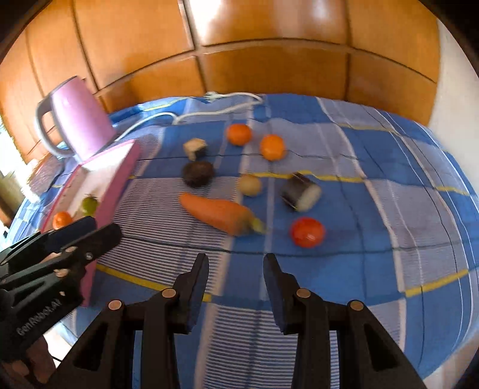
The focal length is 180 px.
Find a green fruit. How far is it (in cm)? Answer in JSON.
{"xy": [89, 203], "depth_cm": 20.4}
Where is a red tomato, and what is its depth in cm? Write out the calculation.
Position in the image: (307, 231)
Opposite edges: (302, 247), (312, 218)
Size in pixels = sqrt((312 - 302)^2 + (247 - 218)^2) = 31 px
Physical size: about 2.7 cm
Distance = focal length * physical size / size in pixels = 180 * 2.7 / 31 = 15.7 cm
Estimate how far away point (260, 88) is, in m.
0.412
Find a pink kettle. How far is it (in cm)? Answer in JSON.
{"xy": [92, 135], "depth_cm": 33.2}
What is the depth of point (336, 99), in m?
0.392
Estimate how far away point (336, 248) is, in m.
0.150
